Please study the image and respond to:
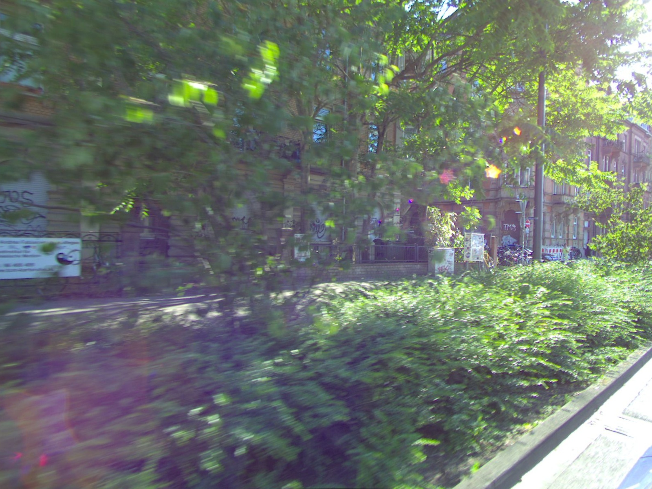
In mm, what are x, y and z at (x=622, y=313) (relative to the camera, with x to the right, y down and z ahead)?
(4210, 936, 5590)

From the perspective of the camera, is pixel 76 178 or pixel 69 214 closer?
pixel 69 214

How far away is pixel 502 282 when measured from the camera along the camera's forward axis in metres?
5.36

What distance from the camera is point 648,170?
2051 inches

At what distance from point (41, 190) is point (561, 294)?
1398 centimetres

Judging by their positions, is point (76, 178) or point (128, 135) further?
point (76, 178)

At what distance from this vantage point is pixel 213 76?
1295 millimetres

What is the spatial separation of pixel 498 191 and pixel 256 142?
32.3 meters

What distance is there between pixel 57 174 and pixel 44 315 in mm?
4854

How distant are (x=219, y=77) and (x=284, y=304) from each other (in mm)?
6824

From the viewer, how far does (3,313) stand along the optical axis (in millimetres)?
6521

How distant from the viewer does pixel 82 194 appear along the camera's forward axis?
8.65 feet

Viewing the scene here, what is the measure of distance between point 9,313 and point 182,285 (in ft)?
16.1

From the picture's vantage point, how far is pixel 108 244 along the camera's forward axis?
2403mm

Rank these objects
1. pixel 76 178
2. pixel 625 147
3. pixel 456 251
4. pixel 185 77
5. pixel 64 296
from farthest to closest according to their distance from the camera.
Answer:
pixel 625 147 → pixel 456 251 → pixel 64 296 → pixel 76 178 → pixel 185 77

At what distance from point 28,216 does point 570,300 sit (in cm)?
535

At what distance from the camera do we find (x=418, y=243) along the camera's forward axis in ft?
49.1

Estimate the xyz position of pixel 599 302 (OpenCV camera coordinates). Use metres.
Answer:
(3.62, 0.75, 5.22)

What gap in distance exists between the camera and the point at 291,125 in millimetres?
2812

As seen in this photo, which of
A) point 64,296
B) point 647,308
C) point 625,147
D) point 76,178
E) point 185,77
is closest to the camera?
point 185,77

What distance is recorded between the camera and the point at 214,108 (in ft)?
7.10

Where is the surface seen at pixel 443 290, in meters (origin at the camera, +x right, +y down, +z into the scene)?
(1.36, 0.51, 4.61)

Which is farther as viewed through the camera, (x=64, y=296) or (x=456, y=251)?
(x=456, y=251)
